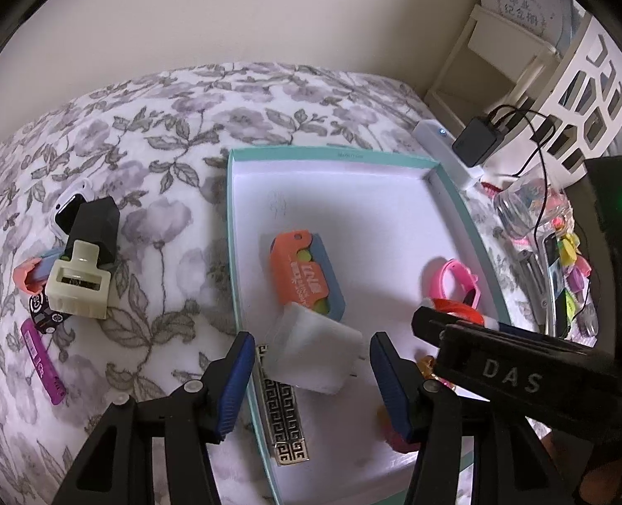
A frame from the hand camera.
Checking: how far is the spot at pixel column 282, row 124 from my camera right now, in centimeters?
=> 27.4 centimeters.
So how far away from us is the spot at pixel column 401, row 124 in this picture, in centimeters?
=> 33.7 centimeters.
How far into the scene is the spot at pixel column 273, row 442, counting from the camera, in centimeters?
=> 11.8 centimeters.
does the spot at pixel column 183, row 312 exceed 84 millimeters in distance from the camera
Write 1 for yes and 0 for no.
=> 1
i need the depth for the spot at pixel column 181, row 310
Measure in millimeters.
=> 160 millimeters.
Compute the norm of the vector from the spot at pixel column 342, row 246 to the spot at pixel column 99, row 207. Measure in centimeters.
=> 20.8 centimeters.
